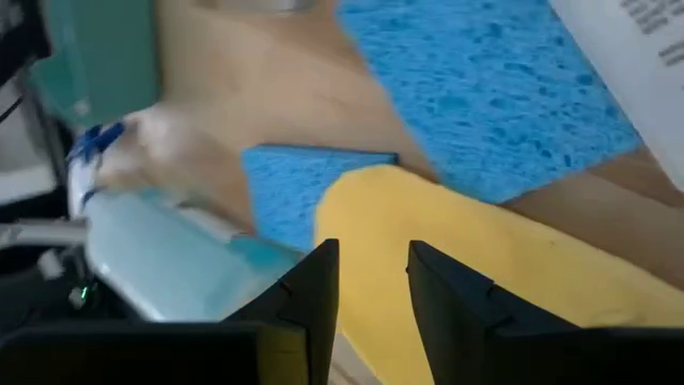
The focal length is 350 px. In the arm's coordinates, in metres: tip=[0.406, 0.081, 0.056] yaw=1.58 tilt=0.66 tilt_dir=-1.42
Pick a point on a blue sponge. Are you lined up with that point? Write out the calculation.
Blue sponge: at (514, 118)
Spot straight below the gripper: (443, 195)
Offset right in the image ≈ 0.021 m
Offset up in the image ≈ 0.037 m
Image right, in the arm's axes = (cos(yaw), sin(yaw)) = (cos(1.58), sin(1.58)) = (-0.009, 1.000)
Image up, in the arm's axes = (-sin(yaw), cos(yaw)) = (-1.000, -0.009)
Move = offset right × image right + offset up × image up = 0.021 × (-0.009, 1.000) + 0.037 × (-1.000, -0.009) = (-0.037, 0.021) m
Goal = tip + move = (0.406, 0.081) + (-0.037, 0.021) = (0.369, 0.102) m
Distance to move = √((-0.037)² + 0.021²) = 0.043 m
Lined up (within 0.02 m)? 0.043 ≥ 0.02, so no
